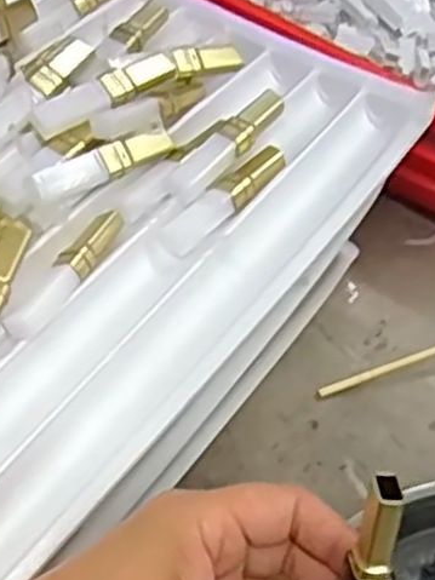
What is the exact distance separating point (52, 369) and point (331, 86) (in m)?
0.210

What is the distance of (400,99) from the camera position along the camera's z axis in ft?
1.459

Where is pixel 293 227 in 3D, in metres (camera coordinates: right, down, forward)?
(0.034, -0.027, 0.399)

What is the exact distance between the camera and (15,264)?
361mm

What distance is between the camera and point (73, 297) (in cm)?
36.7

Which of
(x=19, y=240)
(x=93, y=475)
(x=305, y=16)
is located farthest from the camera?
(x=305, y=16)

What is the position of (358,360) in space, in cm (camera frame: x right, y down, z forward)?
(7.4, 3.8, 45.7)

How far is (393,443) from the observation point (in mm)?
428

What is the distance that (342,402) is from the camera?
0.440m

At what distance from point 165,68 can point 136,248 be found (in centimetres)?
9.9

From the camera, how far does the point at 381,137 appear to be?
0.431m

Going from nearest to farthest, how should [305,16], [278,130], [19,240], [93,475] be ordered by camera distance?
1. [93,475]
2. [19,240]
3. [278,130]
4. [305,16]

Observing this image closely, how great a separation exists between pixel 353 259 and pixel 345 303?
0.026 m

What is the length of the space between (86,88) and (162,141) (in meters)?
0.042

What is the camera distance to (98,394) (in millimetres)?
346

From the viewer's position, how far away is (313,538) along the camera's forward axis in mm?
284

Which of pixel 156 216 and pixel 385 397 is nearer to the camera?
pixel 156 216

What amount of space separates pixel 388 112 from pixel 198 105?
0.093m

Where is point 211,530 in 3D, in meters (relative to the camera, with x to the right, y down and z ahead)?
(-0.002, 0.078, 0.274)

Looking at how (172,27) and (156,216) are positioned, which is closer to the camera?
(156,216)

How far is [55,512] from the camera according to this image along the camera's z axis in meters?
0.322

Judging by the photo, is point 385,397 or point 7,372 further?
point 385,397

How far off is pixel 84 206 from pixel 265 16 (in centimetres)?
17.4
